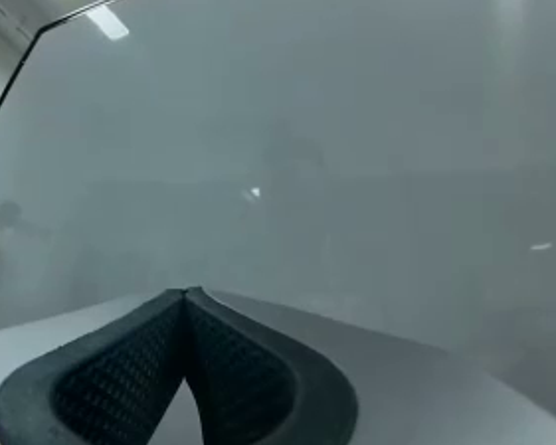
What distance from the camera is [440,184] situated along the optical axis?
0.216 metres

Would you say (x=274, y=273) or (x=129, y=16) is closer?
(x=274, y=273)

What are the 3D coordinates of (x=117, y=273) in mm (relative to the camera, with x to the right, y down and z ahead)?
(-139, 52, 248)

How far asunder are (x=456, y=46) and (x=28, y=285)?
493 mm

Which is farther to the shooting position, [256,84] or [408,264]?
[256,84]

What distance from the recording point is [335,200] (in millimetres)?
229

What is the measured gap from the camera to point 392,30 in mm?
252

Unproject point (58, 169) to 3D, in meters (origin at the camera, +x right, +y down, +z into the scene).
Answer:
(-0.266, -0.053, 0.299)

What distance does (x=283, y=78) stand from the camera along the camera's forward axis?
0.867 feet

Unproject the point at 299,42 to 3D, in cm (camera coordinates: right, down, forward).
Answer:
(3.0, -17.8, 27.0)

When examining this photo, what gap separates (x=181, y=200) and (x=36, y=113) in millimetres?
331

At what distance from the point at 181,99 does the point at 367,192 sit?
0.205 meters

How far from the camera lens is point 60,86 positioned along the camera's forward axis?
13.65 inches

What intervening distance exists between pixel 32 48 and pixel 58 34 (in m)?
0.092

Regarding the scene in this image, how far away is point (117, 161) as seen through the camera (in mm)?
281

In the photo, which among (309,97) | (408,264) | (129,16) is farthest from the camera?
(129,16)

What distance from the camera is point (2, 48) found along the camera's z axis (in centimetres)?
177.9

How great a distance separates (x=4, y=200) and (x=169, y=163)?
27.5 centimetres

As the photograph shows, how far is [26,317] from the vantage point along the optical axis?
0.254 m

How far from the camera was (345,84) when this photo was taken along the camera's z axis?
0.249m

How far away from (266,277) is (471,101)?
0.698 feet

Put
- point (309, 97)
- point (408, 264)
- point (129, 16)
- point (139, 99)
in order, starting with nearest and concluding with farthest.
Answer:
point (408, 264) → point (309, 97) → point (139, 99) → point (129, 16)

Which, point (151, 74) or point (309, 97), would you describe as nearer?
point (309, 97)
